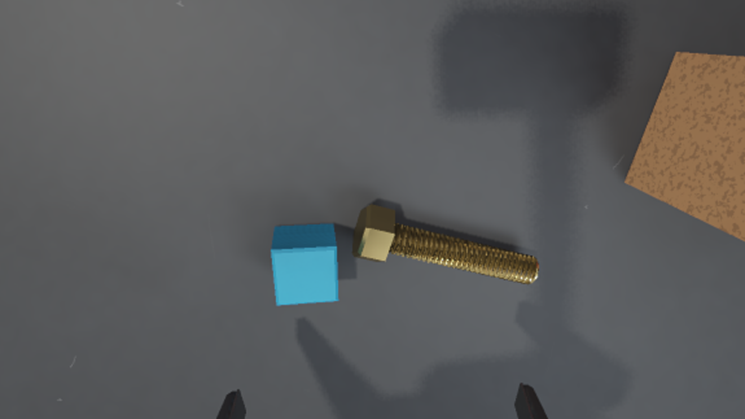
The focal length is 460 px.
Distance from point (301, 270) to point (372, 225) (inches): 1.1
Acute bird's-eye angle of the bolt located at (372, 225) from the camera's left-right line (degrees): 17
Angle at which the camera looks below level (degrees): 67
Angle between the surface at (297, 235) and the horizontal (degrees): 90
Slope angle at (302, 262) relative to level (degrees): 0
